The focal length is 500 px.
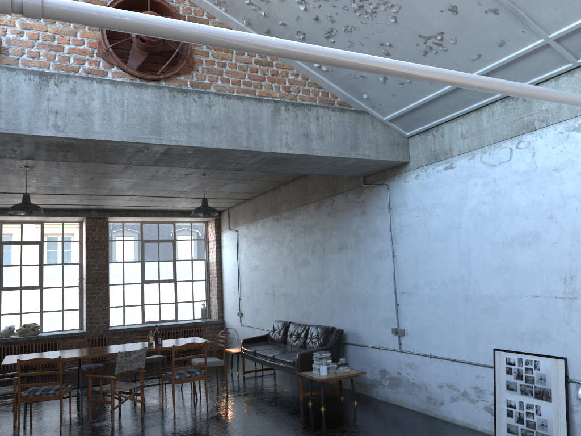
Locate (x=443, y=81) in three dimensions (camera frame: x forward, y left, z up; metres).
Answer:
(3.13, -0.95, 0.85)

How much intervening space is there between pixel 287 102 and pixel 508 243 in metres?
3.08

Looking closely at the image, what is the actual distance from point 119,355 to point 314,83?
4.55 metres

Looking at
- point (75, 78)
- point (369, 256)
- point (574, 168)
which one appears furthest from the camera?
point (369, 256)

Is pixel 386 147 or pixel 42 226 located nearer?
pixel 386 147

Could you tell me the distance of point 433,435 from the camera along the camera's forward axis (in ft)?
19.2

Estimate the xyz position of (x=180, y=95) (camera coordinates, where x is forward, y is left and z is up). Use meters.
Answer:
(5.69, 1.24, 1.39)

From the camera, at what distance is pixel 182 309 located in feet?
47.5

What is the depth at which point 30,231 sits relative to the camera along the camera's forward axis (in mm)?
13001

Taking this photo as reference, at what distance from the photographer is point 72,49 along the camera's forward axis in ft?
17.5

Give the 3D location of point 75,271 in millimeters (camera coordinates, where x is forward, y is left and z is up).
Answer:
(13340, 5709, -1406)

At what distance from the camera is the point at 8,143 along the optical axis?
5.22 meters

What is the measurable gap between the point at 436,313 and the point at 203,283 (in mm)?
9421

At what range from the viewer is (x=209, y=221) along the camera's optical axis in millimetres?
14864

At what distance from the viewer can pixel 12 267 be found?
41.7 ft

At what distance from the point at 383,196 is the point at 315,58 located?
5079 millimetres

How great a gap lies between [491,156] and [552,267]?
143 cm

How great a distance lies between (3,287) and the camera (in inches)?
494

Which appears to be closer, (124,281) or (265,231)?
(265,231)

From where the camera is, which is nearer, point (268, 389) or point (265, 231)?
point (268, 389)

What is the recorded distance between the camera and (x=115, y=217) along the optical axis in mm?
13142

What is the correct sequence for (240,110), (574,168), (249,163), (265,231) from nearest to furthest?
1. (574,168)
2. (240,110)
3. (249,163)
4. (265,231)

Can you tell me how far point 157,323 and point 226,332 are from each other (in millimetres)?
4409
